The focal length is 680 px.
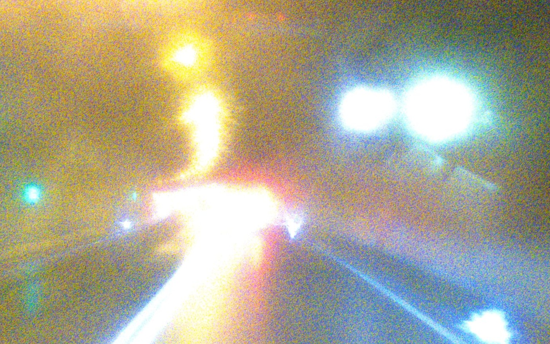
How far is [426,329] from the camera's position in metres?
8.26

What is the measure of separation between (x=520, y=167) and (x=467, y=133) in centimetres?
212

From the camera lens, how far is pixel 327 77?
1.08 metres

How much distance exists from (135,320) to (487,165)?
21.0 feet

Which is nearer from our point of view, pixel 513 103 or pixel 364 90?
pixel 513 103

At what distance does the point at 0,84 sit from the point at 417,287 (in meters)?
11.2

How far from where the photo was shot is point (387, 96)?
702 inches

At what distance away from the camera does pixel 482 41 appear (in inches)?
436

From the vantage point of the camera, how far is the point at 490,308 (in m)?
8.70

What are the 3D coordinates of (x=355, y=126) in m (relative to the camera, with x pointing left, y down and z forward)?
(-2.39, -1.28, 20.09)

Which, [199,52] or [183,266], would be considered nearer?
[183,266]

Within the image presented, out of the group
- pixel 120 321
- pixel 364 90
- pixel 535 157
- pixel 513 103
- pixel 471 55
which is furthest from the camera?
pixel 364 90

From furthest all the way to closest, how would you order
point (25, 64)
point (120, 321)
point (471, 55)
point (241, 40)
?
point (25, 64) > point (241, 40) > point (471, 55) > point (120, 321)

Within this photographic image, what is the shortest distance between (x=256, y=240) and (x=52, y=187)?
399 inches

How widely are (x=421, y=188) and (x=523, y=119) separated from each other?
5253 mm

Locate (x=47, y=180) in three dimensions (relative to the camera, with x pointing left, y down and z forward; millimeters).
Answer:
(7287, 249, 21708)

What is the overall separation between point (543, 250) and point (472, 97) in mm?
3396

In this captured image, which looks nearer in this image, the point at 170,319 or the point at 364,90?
the point at 170,319

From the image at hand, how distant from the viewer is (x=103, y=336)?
24.3ft

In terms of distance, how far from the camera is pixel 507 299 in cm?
951

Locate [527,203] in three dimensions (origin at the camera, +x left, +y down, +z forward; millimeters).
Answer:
(-3648, 432, 9791)

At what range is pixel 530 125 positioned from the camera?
954 cm

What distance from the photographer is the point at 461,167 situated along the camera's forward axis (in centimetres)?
1281
